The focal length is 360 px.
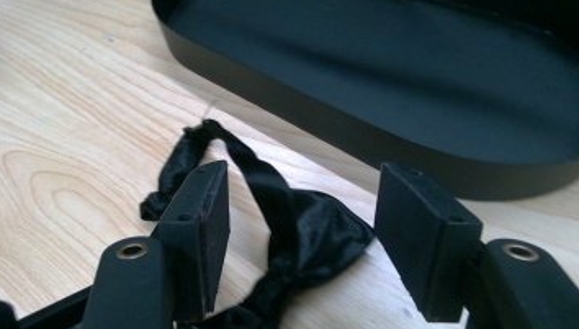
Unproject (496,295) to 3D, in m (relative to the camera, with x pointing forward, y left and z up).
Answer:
(0.064, -0.037, -0.023)

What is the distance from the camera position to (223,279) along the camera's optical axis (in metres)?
0.152

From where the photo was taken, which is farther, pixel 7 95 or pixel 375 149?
pixel 7 95

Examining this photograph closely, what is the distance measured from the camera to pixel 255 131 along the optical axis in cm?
20.0

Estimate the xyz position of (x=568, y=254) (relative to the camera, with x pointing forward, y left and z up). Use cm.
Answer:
(15.0, -11.5, -3.7)

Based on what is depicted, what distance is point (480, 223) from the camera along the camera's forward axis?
0.245 ft

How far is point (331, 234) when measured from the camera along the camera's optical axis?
149mm

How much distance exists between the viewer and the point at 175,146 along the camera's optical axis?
185 millimetres

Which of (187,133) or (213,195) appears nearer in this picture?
(213,195)

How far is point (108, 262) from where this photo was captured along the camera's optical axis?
6.4 centimetres

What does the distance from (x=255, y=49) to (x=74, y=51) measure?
5.48 inches

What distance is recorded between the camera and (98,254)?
0.530 feet

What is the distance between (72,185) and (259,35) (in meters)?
0.153

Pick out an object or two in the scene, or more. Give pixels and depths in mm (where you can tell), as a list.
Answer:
- bow tie (313, 226)
- tray wall (296, 103): 183 mm

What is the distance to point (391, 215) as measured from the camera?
100 mm

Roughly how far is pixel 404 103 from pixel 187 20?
17.3 cm

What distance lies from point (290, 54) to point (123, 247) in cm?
19.1

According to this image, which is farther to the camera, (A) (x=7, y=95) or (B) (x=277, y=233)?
(A) (x=7, y=95)
